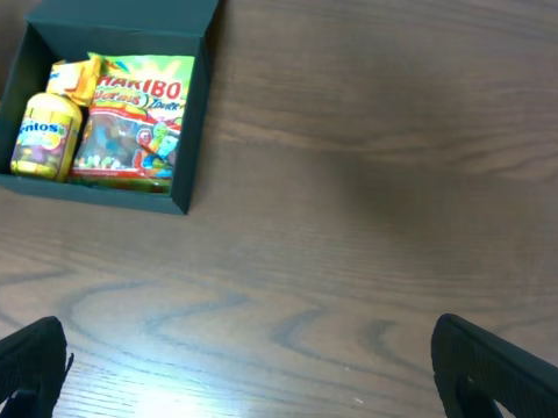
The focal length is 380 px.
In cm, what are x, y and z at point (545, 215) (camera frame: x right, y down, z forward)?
(30.2, 0.7, 45.6)

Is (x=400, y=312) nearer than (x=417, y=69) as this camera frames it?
Yes

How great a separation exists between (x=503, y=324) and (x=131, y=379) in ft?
1.308

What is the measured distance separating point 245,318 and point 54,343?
32.7cm

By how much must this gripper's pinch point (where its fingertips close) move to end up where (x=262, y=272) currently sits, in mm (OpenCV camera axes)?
(-10, 35, 323)

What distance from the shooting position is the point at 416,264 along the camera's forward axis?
43.2 cm

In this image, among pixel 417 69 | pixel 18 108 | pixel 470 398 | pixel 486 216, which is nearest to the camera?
pixel 470 398

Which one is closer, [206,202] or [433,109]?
[206,202]

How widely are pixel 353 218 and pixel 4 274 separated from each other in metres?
0.401

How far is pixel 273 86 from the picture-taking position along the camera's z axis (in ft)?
1.548

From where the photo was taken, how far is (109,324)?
392 mm

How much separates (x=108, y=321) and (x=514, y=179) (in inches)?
19.23

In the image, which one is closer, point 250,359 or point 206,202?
point 250,359

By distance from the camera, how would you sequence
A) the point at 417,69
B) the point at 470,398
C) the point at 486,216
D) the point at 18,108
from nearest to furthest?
the point at 470,398 → the point at 18,108 → the point at 486,216 → the point at 417,69

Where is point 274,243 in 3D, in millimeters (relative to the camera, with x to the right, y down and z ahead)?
(-6, 38, 426)

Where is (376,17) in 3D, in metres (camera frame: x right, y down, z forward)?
(0.126, -0.251, 0.506)

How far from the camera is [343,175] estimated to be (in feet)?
1.478

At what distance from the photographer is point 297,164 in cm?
45.0

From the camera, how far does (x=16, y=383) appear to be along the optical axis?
0.076 meters

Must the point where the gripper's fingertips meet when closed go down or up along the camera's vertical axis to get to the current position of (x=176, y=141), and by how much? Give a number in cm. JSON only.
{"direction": "up", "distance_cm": 11.3}

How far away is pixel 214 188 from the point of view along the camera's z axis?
1.428 feet

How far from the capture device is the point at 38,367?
83mm

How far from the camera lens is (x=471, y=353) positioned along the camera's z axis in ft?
0.262

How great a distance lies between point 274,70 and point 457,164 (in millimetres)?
248

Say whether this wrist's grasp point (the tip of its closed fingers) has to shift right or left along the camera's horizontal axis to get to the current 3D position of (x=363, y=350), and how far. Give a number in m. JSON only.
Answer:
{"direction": "right", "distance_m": 0.097}

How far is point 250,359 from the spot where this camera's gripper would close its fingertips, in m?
0.326

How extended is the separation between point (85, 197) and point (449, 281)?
1.347 feet
